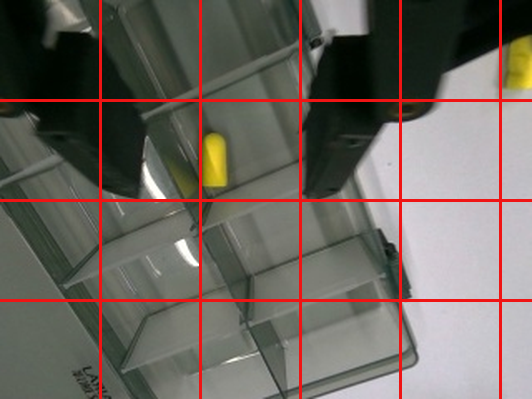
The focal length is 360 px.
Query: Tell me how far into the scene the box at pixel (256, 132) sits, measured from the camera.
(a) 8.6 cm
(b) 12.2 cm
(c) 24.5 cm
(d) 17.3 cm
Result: d
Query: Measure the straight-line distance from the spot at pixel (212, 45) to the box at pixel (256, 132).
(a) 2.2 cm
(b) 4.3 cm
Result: b
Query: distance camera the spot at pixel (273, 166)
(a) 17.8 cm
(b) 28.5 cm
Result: a
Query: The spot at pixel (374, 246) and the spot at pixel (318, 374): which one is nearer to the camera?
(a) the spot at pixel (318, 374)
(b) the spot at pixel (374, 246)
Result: b
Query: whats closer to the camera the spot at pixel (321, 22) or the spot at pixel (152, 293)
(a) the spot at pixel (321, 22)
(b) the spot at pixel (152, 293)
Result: a
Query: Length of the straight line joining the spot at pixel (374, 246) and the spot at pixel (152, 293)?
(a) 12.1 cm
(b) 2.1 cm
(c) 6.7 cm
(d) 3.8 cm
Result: a
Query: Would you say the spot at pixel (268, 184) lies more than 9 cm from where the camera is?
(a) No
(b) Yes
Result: b
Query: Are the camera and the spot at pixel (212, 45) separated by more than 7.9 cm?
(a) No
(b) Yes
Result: b
